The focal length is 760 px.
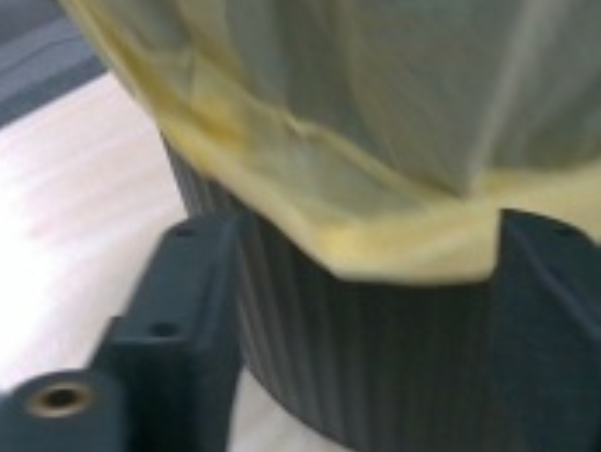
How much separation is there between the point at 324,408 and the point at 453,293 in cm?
8.5

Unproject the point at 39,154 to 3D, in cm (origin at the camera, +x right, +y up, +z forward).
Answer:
(-13.3, 3.7, 38.8)

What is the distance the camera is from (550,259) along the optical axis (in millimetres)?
90

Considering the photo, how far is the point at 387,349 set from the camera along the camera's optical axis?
0.20 metres

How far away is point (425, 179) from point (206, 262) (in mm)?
79

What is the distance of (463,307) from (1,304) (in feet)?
0.70

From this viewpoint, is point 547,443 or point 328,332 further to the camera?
point 328,332

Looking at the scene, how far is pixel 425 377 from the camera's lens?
0.676 feet

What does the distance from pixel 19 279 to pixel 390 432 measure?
0.18 metres

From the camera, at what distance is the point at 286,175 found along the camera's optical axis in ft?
0.55

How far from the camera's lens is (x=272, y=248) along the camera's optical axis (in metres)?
0.19

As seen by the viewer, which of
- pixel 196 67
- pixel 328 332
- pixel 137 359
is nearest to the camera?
pixel 137 359

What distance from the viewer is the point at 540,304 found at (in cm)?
8.9

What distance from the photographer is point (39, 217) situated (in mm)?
354

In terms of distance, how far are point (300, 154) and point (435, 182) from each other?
30mm

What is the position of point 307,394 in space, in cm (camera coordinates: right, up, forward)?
(0.2, -5.4, 24.4)

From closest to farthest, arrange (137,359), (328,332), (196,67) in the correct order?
1. (137,359)
2. (196,67)
3. (328,332)

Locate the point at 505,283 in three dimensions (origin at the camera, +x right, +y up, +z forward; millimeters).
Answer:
(28, -8, 103)

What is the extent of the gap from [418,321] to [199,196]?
0.225 feet

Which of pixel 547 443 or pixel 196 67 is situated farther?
pixel 196 67

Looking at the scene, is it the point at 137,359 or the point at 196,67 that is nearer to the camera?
the point at 137,359

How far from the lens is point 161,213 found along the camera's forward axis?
0.35 metres

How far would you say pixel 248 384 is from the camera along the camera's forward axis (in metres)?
0.28
